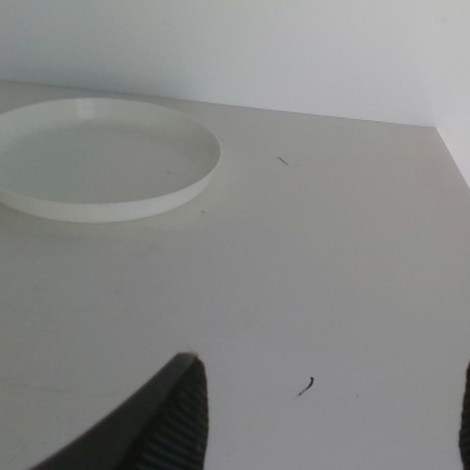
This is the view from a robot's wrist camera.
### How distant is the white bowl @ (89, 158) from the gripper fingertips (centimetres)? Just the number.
42.0

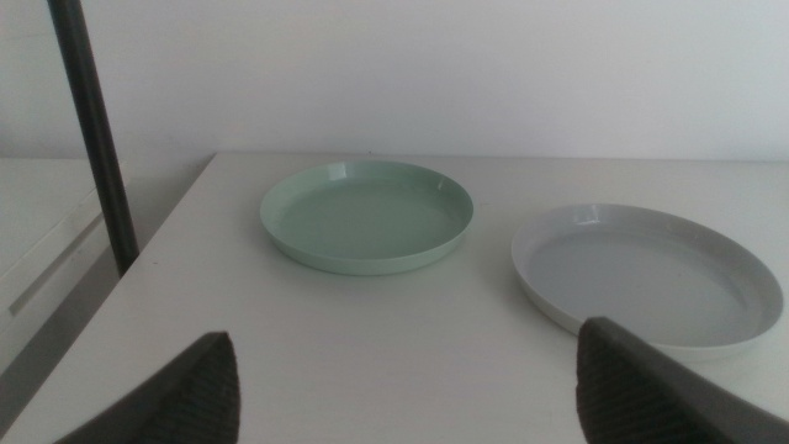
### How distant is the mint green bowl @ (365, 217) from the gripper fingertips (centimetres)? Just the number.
41.1

